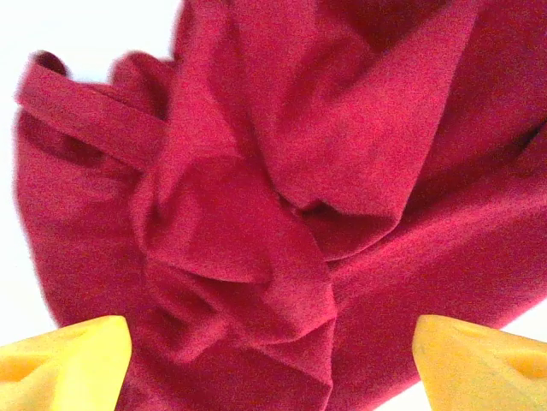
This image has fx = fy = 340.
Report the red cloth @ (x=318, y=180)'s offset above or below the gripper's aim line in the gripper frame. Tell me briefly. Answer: It's 2.1 centimetres up in the gripper's frame.
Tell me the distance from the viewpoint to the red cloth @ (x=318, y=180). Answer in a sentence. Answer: In camera coordinates, the red cloth has a depth of 13.9 centimetres.
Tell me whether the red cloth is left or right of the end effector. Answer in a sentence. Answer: Compared with the jaws, the red cloth is off to the right.
